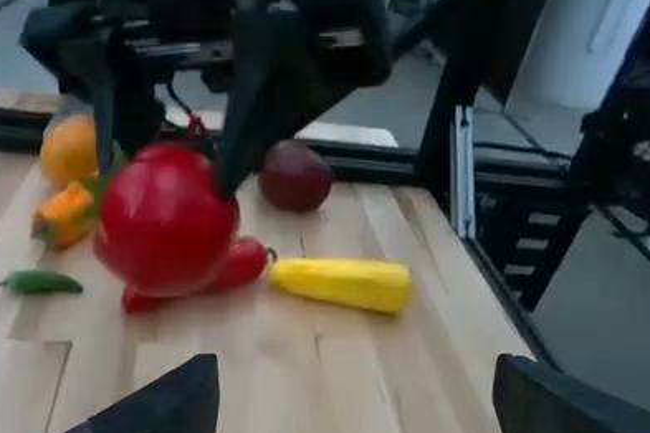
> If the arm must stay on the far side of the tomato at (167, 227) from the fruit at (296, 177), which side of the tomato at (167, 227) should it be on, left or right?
left
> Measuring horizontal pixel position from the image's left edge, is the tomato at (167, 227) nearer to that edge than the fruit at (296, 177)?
yes
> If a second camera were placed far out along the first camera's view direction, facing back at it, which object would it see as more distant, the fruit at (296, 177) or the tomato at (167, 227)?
the tomato
